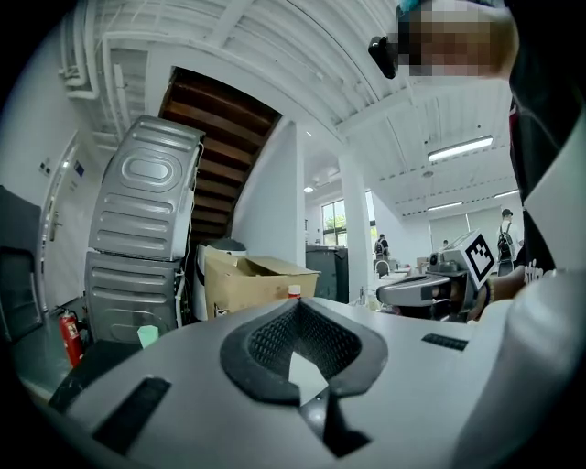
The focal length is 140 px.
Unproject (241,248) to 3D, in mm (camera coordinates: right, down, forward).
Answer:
(-598, 186, 1488)

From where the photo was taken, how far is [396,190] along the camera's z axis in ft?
10.88

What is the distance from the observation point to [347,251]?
181.0 centimetres

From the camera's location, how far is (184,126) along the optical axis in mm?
609

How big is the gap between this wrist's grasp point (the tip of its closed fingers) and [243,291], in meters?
0.52

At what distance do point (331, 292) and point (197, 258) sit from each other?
147.1 centimetres

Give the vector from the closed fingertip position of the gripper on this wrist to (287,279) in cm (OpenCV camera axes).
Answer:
(-4.1, 18.5, 55.7)

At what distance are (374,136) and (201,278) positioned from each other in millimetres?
2915

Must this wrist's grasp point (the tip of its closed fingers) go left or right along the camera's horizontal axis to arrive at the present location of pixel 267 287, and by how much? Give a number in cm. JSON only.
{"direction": "left", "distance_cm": 13.1}

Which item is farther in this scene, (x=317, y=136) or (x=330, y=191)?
(x=330, y=191)

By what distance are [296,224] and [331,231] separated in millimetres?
5119

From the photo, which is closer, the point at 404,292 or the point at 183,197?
the point at 404,292

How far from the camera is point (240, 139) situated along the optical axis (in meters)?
1.40

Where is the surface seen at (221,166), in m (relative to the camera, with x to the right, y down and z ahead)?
(-0.953, -0.858, 1.573)

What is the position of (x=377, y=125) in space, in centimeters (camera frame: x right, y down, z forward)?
(117.1, -150.0, 148.6)

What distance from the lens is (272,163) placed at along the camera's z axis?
1.59 metres

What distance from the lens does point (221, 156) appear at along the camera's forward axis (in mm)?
1449

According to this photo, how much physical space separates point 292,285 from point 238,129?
5.623 feet

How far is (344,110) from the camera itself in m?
1.34

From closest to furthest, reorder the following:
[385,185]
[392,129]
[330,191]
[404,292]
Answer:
1. [404,292]
2. [392,129]
3. [385,185]
4. [330,191]

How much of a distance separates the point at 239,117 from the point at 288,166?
838 millimetres

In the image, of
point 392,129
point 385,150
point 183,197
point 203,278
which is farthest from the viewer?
point 385,150

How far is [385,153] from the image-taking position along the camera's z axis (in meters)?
2.00

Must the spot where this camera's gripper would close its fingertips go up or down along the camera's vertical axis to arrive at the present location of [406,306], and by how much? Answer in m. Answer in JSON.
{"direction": "down", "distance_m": 0.050}

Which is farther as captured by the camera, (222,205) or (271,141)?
(222,205)

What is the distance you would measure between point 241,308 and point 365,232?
1479 millimetres

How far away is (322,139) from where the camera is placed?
154.8cm
